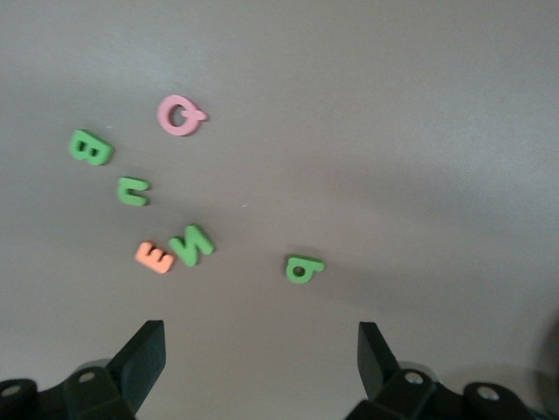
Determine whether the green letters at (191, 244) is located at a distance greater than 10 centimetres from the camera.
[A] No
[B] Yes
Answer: [B] Yes
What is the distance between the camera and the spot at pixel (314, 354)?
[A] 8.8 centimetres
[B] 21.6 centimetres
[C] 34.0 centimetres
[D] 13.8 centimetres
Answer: [C] 34.0 centimetres
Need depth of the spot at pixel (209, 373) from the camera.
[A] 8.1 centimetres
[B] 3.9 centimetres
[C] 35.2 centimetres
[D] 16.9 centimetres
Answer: [C] 35.2 centimetres
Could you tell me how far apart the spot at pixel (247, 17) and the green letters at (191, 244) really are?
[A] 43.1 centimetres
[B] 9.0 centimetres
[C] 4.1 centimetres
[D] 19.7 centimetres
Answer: [D] 19.7 centimetres
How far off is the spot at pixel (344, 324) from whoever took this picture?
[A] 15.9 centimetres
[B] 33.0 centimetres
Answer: [B] 33.0 centimetres
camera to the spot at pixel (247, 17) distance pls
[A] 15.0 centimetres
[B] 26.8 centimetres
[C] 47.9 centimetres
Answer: [B] 26.8 centimetres
